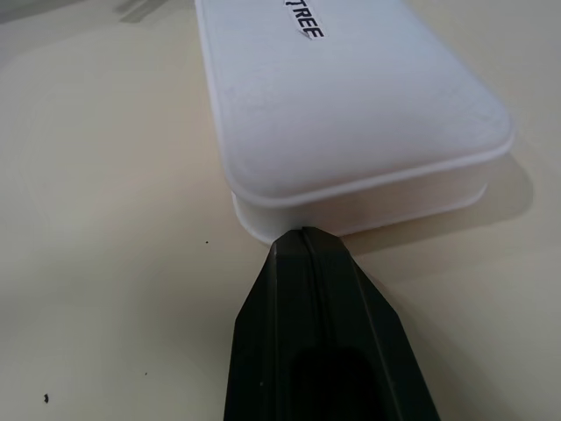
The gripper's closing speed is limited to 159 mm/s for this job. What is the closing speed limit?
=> The closing speed limit is 159 mm/s.
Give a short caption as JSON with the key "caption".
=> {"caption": "A dark gripper tip in front of a white lidded container on a pale surface"}
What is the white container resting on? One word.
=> Surface
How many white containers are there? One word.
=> One
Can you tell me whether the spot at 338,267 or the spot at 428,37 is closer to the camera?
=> spot at 338,267
